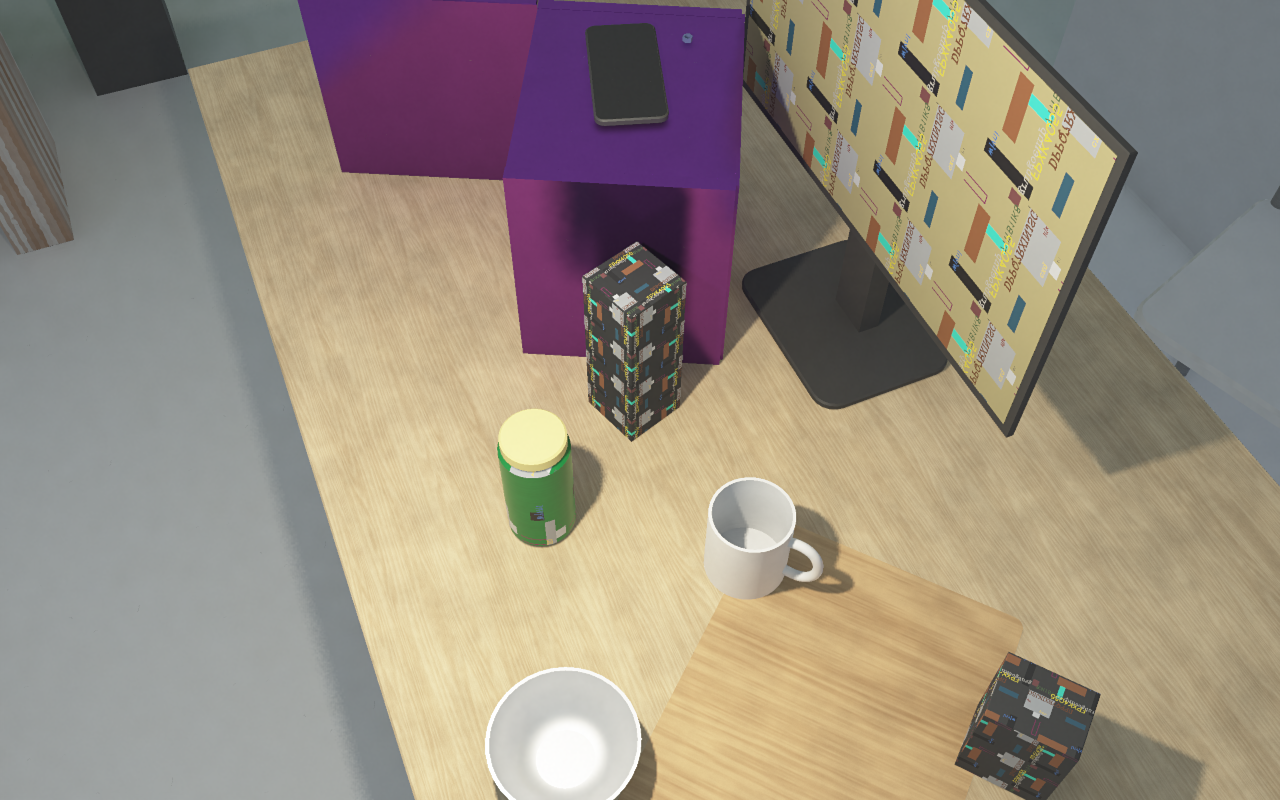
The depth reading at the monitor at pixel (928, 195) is 111.9 centimeters.
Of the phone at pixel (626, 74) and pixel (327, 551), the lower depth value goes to the phone at pixel (626, 74).
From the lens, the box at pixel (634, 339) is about 116.0 centimeters away.
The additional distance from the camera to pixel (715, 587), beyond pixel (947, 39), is 18.1 centimeters.
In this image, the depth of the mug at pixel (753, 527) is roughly 122.4 centimeters.
